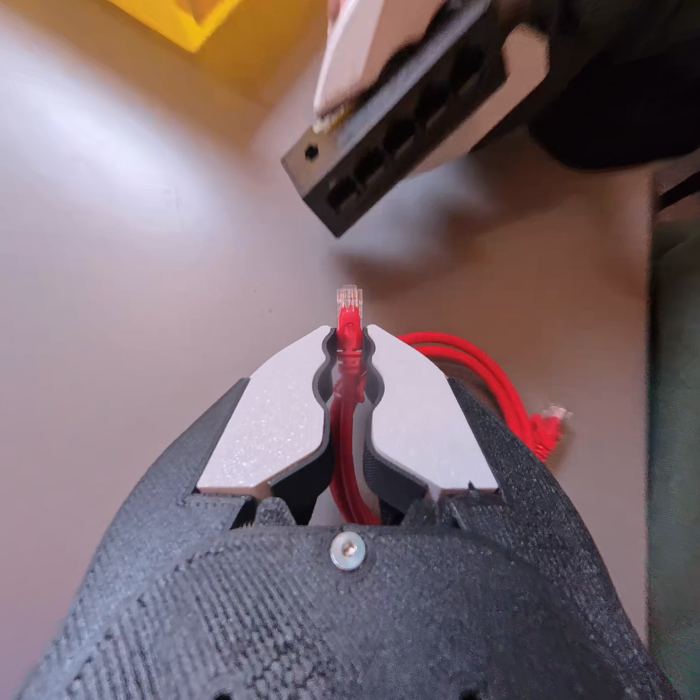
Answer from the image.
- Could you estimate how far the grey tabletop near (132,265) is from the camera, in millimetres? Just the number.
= 161
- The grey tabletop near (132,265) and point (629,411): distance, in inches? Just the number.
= 12.6
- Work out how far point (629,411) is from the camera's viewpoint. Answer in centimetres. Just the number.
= 19.6
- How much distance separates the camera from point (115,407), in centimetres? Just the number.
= 14.9
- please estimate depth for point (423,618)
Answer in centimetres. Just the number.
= 4.3
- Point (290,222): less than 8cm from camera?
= no
